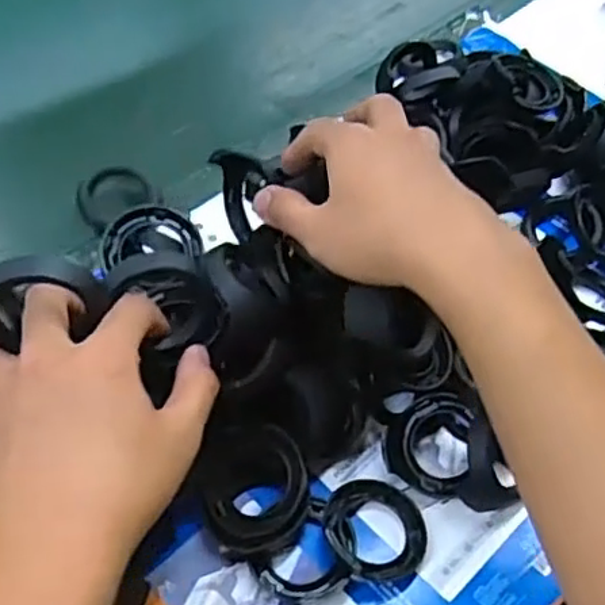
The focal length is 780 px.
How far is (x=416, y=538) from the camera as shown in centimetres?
45.2

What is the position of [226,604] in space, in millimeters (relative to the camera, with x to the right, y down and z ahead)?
(-42, 170, 437)

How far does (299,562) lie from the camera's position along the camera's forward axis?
44.9 centimetres

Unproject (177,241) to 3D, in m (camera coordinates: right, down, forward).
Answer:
(-0.079, -0.038, 0.511)

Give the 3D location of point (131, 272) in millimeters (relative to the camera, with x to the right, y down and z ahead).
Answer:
(-84, -14, 396)

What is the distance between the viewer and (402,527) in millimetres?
456

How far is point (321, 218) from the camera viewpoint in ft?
1.343

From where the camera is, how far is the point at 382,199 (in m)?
0.380

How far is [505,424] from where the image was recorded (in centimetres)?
35.2

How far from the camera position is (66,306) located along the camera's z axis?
0.398 m

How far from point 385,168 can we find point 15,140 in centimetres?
41.7

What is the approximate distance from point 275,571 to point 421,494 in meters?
0.099

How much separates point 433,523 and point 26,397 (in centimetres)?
24.8

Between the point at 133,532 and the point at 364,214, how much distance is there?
181 millimetres

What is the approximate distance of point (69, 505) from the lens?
0.313 metres

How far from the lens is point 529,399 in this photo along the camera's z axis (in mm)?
338

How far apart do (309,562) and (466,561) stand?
92mm
